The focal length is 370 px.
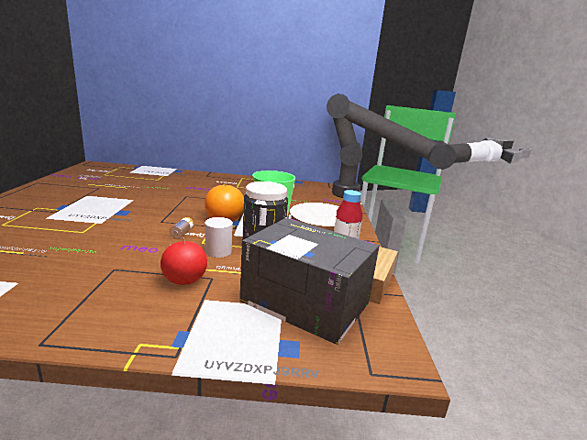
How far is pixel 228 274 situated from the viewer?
0.585 metres

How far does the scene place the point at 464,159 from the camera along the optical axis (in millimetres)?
893

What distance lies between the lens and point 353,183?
1019 millimetres

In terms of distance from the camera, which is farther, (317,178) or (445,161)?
(317,178)

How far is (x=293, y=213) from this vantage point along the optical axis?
2.657 ft

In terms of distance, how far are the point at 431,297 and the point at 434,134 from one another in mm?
1047

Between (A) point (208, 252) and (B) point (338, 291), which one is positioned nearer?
(B) point (338, 291)

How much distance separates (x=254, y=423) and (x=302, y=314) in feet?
2.655

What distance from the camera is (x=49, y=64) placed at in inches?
90.63

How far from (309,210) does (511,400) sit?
1045mm

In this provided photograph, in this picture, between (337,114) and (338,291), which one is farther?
(337,114)

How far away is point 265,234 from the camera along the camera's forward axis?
0.507 meters

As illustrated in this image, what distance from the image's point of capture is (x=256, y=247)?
0.474 m

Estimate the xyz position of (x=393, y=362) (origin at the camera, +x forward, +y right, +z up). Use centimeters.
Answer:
(43.2, 11.7, -16.8)

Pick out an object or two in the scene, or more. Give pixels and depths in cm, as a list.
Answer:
- box (308, 277): 44.4 cm
- battery (182, 227): 68.3 cm
- cylinder (218, 236): 61.9 cm
- jar (263, 206): 61.8 cm

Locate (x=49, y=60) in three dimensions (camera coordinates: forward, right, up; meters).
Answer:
(2.295, -1.524, 0.996)

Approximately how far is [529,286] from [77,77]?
7.591 ft

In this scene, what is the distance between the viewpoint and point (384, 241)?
76.48 inches
